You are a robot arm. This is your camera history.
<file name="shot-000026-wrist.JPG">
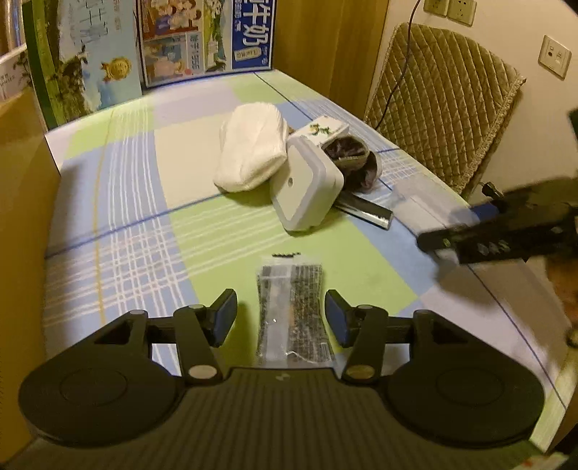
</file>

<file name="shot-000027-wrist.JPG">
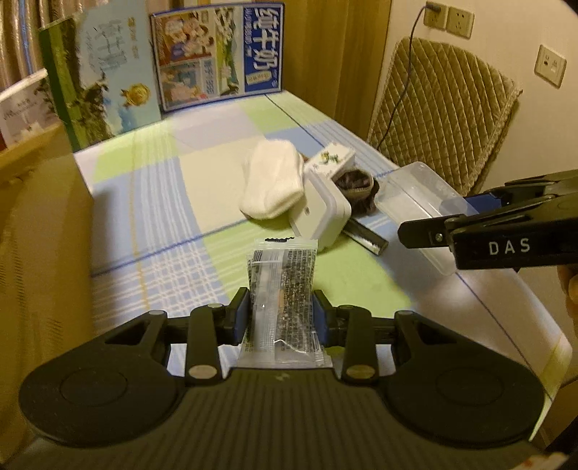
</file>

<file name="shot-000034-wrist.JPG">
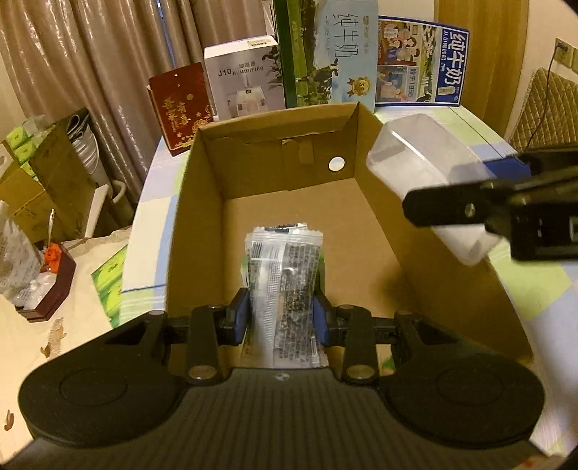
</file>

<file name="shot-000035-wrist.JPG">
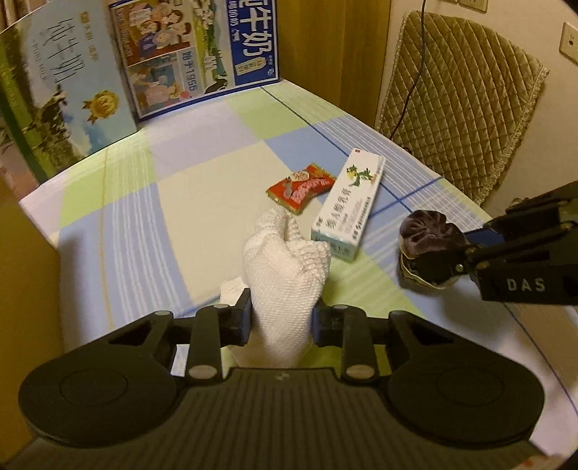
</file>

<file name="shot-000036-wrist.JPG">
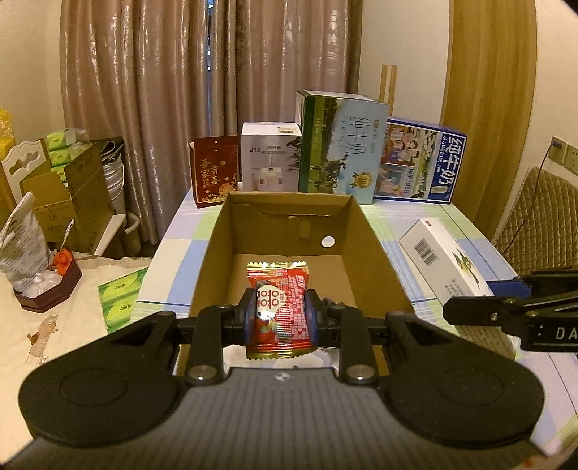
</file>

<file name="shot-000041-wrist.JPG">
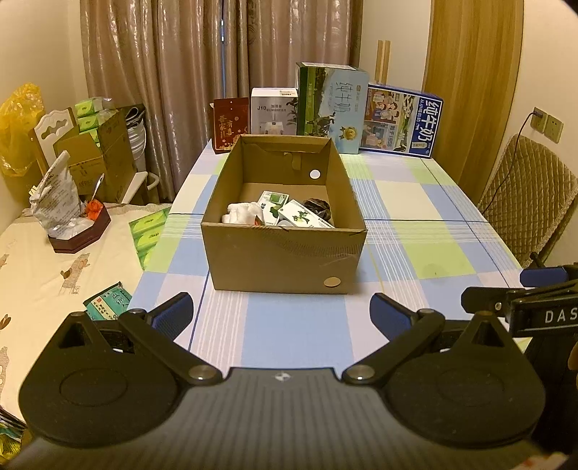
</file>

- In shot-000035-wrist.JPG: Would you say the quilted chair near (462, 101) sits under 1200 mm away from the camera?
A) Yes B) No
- A) Yes
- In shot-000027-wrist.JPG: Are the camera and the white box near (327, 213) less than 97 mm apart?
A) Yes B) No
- B) No
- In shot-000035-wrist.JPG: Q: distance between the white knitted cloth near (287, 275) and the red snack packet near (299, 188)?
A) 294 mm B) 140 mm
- B) 140 mm
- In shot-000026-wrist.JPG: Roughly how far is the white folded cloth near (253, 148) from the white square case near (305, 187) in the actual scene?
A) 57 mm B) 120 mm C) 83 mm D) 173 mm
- A) 57 mm
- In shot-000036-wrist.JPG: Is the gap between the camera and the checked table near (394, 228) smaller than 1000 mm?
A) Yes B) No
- A) Yes
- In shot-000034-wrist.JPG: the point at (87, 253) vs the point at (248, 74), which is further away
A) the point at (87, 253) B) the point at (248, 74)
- A) the point at (87, 253)
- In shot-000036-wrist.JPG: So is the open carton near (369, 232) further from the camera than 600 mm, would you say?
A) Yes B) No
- B) No
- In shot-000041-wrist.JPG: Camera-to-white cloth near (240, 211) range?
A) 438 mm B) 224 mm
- A) 438 mm
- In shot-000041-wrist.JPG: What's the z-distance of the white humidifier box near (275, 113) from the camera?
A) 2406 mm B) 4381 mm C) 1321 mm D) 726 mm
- D) 726 mm
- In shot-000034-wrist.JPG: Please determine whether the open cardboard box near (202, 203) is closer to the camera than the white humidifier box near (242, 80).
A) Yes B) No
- A) Yes
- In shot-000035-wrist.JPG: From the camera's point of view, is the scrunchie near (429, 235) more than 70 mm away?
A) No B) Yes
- B) Yes
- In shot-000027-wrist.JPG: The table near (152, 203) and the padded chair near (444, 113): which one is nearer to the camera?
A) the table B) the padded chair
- A) the table
